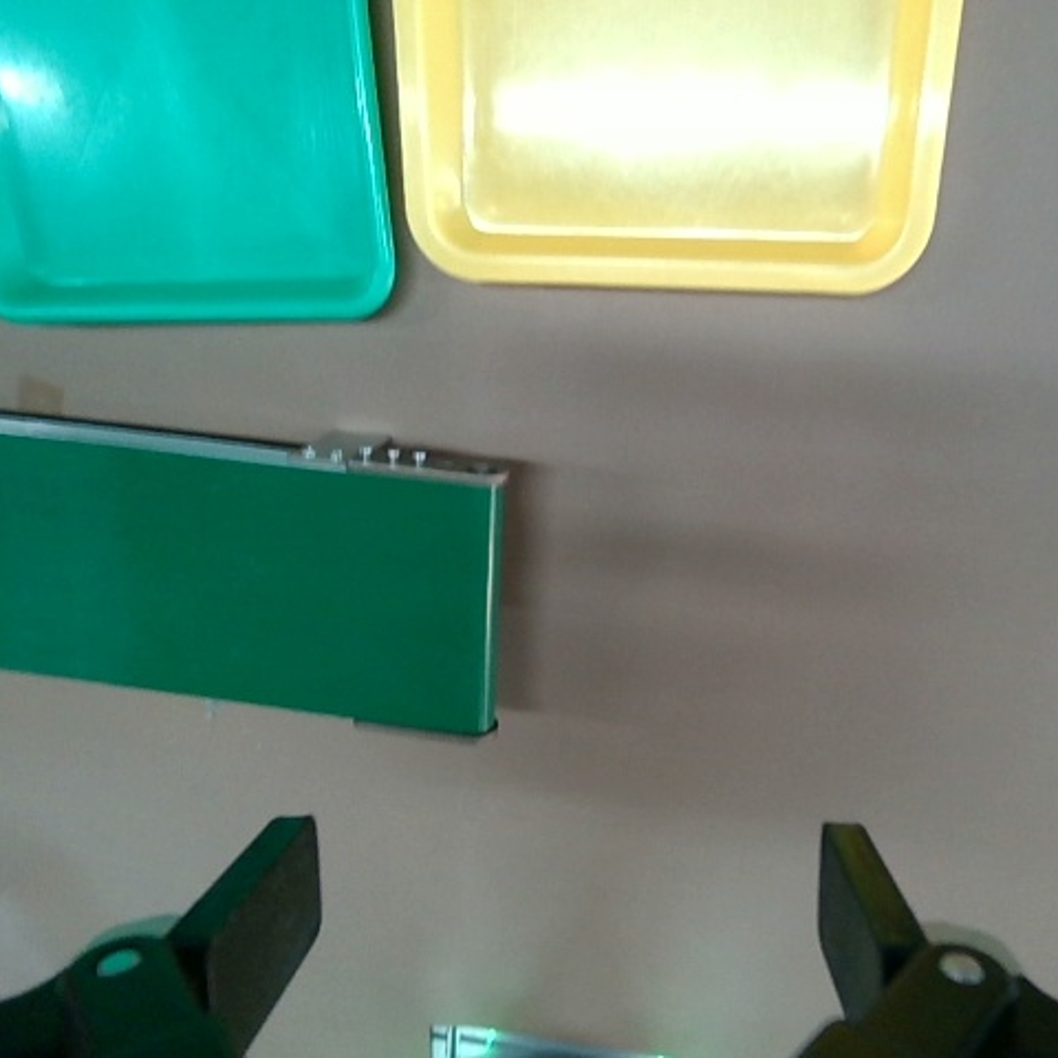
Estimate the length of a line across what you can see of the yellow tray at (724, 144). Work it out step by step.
True size ≈ 26.3 cm
Edge pixels: (404, 146), (942, 146)
Size in the image = 942 - 404 = 538 px
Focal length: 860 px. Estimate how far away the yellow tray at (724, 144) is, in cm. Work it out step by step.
Depth = focal length * true size / size in the image = 860 * 26.3 / 538 = 42.0 cm
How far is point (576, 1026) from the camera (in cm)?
64.8
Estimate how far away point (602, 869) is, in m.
0.594
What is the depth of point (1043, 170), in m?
0.423
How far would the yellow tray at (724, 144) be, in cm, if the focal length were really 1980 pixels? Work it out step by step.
Depth = focal length * true size / size in the image = 1980 * 26.3 / 538 = 96.8 cm
